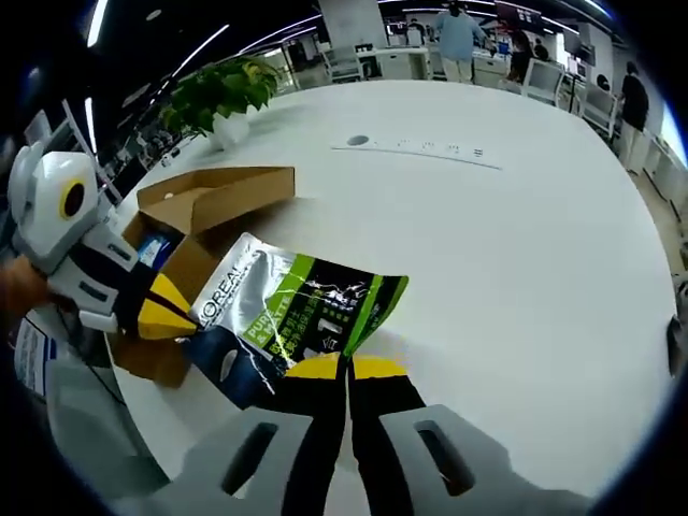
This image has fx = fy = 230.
Question: I'm trying to figure out if the point at (329, 188) or the open brown cardboard shoe box at (199, 210) is closer to the camera. Which?
Answer: It's the open brown cardboard shoe box at (199, 210).

Question: I'm trying to figure out if the point at (246, 217) or the white round worktop at (504, 237) is closer to the camera. Which?
Answer: It's the white round worktop at (504, 237).

Question: I'm trying to figure out if the point at (184, 391) or the point at (157, 319) is closer to the camera. Which?
Answer: It's the point at (157, 319).

Question: I'm trying to figure out if the point at (257, 346) or the point at (274, 273) is closer to the camera. Which?
Answer: It's the point at (257, 346).

Question: Where along the depth axis is the point at (280, 326), counting from the camera? (Unit: centimetres)
Answer: It's roughly 14.6 centimetres from the lens.

Question: If you stretched a string from the open brown cardboard shoe box at (199, 210) straight to the white round worktop at (504, 237), how long would it be? (Unit: centimetres)
Answer: That's roughly 30.0 centimetres.

